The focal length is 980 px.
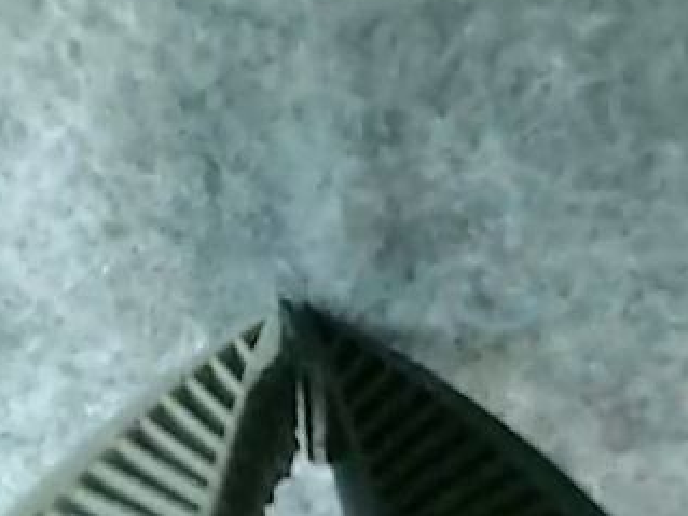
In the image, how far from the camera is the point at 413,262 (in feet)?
0.44

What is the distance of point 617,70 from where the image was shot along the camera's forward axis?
11.9 centimetres

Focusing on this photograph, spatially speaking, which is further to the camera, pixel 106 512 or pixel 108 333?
pixel 108 333

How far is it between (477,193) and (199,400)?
0.148 ft

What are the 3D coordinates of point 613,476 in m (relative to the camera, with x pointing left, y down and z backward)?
(-0.043, 0.035, -0.158)

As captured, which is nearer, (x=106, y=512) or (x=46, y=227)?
(x=106, y=512)

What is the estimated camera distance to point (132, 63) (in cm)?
13.8

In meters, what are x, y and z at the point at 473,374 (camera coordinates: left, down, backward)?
(-0.020, 0.018, -0.150)

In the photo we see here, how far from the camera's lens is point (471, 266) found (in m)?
0.13

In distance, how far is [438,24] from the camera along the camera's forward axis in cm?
12.3

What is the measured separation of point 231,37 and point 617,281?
6.5cm

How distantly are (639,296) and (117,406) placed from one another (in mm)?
84

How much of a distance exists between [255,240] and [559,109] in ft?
0.16

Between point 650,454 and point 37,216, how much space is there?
0.10 m

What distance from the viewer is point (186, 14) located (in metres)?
0.14

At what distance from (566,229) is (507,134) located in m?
0.02

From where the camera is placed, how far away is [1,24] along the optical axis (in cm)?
13.7

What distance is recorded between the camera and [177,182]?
0.477 ft

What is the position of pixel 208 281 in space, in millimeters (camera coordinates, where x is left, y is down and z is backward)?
(21, 4, -151)

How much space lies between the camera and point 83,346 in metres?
0.16
